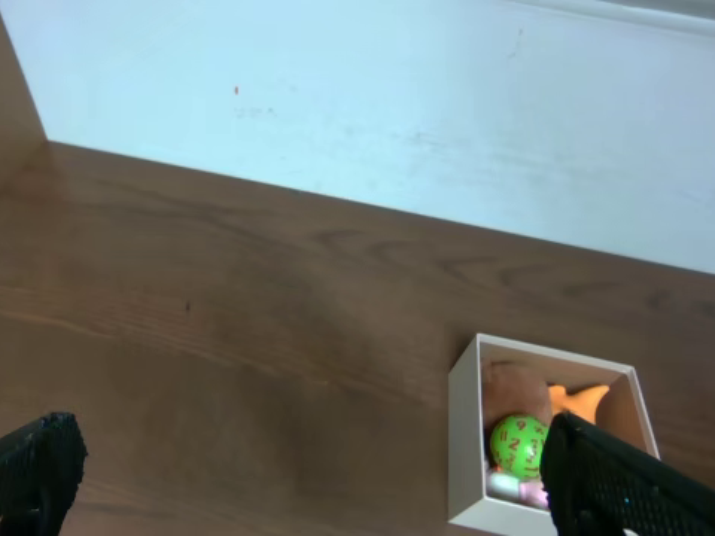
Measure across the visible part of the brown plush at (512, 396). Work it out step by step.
Physical size: about 7.5 cm
Endpoints: (483, 398), (548, 394)
Apparent size = sqrt((548 - 483)^2 + (398 - 394)^2) = 65 px
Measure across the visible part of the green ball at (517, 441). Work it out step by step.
Physical size: about 6.1 cm
Endpoints: (512, 474), (522, 414)
Apparent size = sqrt((522 - 512)^2 + (474 - 414)^2) = 61 px
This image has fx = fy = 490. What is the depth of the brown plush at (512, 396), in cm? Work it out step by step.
Distance from the camera = focal length * physical size / apparent size = 490 * 7.5 / 65 = 56.5 cm
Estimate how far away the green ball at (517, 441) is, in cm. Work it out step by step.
Distance from the camera = focal length * physical size / apparent size = 490 * 6.1 / 61 = 49.0 cm
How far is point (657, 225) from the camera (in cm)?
75.7
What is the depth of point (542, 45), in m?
0.585
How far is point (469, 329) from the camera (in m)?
0.692
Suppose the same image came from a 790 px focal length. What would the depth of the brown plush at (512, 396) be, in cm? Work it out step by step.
Distance from the camera = focal length * physical size / apparent size = 790 * 7.5 / 65 = 91.2 cm
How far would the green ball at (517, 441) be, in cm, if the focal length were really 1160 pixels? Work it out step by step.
Distance from the camera = focal length * physical size / apparent size = 1160 * 6.1 / 61 = 116.0 cm
